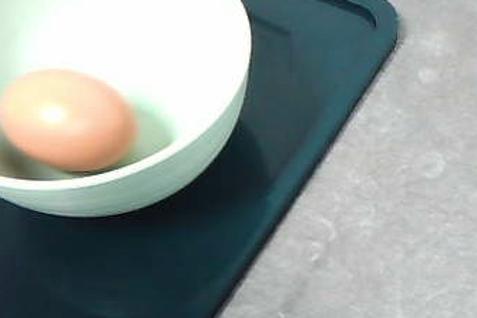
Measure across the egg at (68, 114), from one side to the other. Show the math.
Real size ≈ 4.1 cm
Edge pixels: (47, 164), (86, 74)
Size in pixels = √((86 - 47)² + (164 - 74)²) = 98 px
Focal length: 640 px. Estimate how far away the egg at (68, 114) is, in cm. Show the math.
Depth = focal length × real size / size in pixels = 640 × 4.1 / 98 = 26.8 cm
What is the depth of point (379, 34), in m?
0.33
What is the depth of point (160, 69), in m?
0.31
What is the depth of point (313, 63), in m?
0.33
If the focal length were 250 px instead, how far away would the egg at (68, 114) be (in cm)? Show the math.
Depth = focal length × real size / size in pixels = 250 × 4.1 / 98 = 10.5 cm
